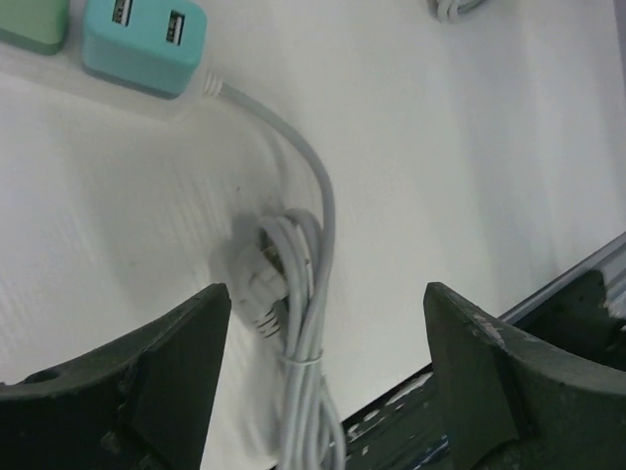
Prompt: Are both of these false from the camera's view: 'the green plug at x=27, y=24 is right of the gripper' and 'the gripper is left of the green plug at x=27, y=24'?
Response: yes

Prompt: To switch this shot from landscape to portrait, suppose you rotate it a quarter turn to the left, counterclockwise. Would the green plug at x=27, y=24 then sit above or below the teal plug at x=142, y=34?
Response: below

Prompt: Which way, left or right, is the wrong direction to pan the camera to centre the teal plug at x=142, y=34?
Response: right

